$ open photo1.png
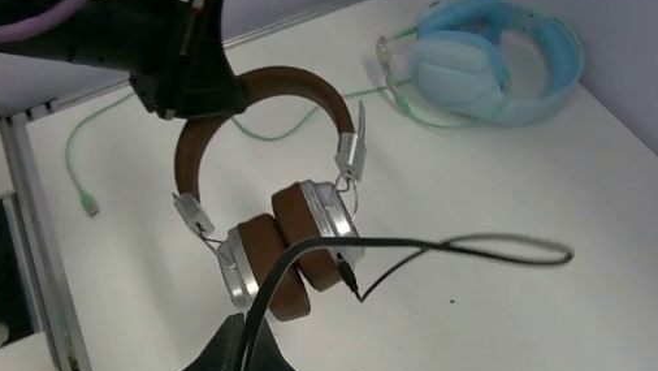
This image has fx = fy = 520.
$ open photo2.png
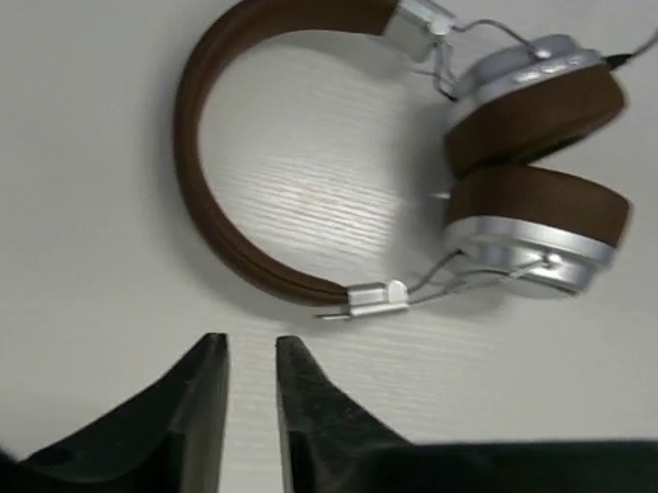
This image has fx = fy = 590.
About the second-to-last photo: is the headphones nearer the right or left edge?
right

